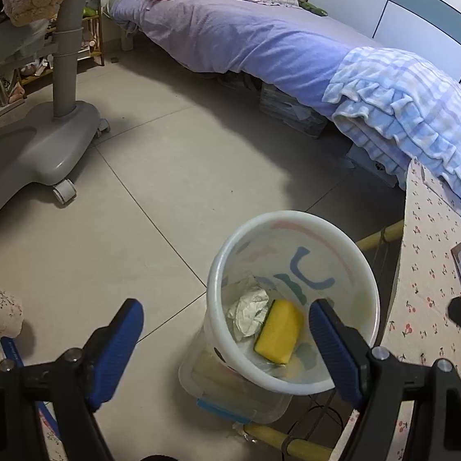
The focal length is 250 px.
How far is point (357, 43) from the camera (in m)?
0.505
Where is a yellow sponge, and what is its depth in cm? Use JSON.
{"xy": [279, 336], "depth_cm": 33.5}
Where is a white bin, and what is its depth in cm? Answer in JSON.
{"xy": [293, 225], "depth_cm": 27.4}
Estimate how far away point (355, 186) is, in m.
0.789
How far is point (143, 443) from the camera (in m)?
0.347
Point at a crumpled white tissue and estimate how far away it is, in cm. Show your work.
Pixel: (248, 307)
Edges: (234, 301), (261, 325)
Size in the image = sqrt((261 - 234)^2 + (325 - 301)^2) = 36 px
Real size ≈ 5.3 cm
Distance from the camera = focal length * real size / size in the image = 250 * 5.3 / 36 = 36.8 cm
